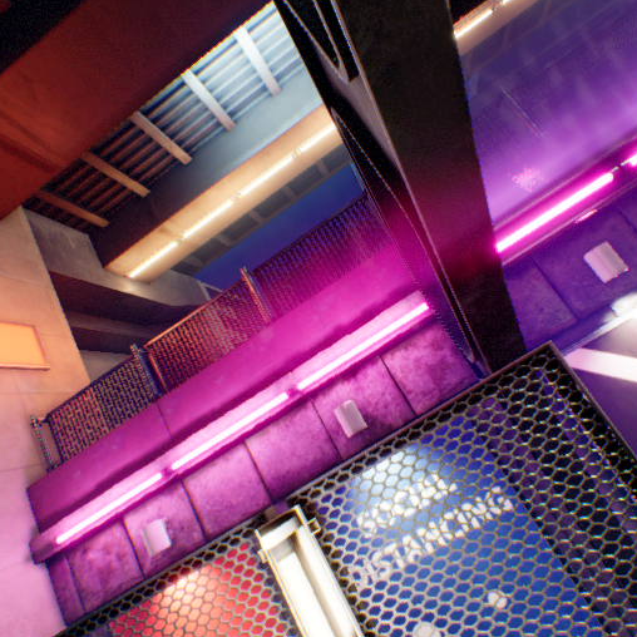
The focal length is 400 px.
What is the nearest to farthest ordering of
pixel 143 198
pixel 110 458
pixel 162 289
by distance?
pixel 110 458
pixel 143 198
pixel 162 289

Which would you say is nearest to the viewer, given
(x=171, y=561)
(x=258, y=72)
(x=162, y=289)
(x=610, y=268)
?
(x=610, y=268)

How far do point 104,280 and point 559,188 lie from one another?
13.2m

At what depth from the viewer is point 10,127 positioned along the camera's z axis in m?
8.89

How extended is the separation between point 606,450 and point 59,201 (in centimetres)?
1448

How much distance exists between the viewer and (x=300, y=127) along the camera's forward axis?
1253cm

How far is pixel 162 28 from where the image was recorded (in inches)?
337

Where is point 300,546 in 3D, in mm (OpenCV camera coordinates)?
(-65, 871, 1521)

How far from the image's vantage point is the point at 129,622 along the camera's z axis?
6071 mm

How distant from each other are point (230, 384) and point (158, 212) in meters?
9.16

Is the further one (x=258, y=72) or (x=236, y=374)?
(x=258, y=72)

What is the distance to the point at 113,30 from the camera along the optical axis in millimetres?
8227

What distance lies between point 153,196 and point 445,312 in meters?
12.1

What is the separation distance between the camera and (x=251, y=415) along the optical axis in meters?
5.78

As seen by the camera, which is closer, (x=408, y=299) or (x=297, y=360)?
(x=408, y=299)

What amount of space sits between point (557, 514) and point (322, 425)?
3161 millimetres

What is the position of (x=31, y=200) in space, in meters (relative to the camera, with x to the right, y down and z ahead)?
(-8.20, -3.39, 12.43)

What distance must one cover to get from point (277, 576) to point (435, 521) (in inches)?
161

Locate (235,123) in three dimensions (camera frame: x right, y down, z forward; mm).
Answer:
(-2565, -6116, 13072)

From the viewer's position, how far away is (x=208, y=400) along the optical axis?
6431mm

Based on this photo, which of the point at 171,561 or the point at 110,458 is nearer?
the point at 171,561

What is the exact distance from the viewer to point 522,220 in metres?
4.38

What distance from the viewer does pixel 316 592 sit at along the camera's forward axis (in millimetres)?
1472
